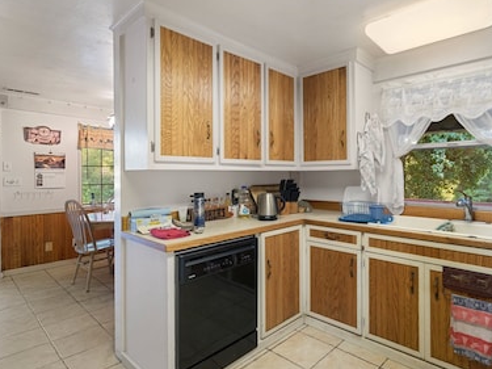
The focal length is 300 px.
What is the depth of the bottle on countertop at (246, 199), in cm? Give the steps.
Endpoints: (245, 185), (248, 215)
True span ≈ 28.2 cm
Apparent span = √((248 - 245)² + (215 - 185)²) = 30 px
Depth = focal length × true span / apparent span = 300 × 28.2 / 30 = 282.0 cm
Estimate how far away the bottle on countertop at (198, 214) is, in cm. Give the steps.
Endpoints: (197, 192), (199, 232)
True span ≈ 28.7 cm
Apparent span = √((199 - 197)² + (232 - 192)²) = 40 px
Depth = focal length × true span / apparent span = 300 × 28.7 / 40 = 215.2 cm
